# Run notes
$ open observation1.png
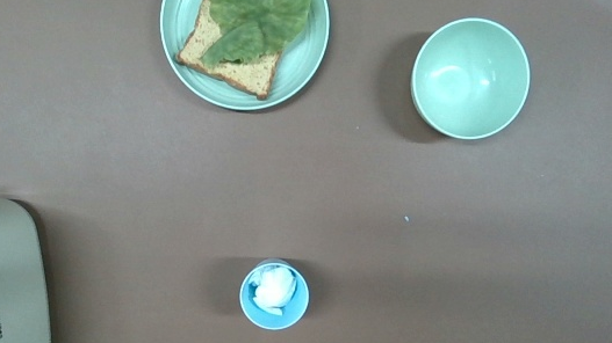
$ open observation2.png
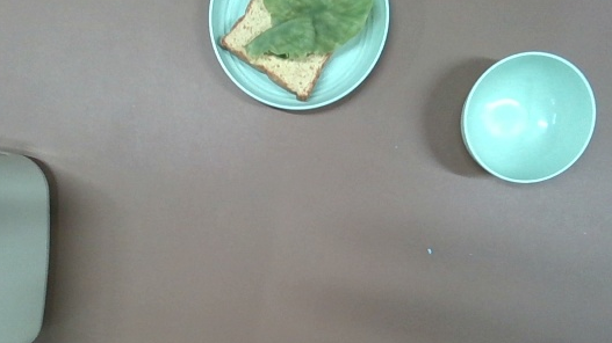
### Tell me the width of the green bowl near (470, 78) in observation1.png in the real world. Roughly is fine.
13 cm

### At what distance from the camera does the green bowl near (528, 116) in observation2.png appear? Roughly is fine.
50 cm

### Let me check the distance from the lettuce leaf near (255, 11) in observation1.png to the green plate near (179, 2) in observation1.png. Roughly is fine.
10 cm

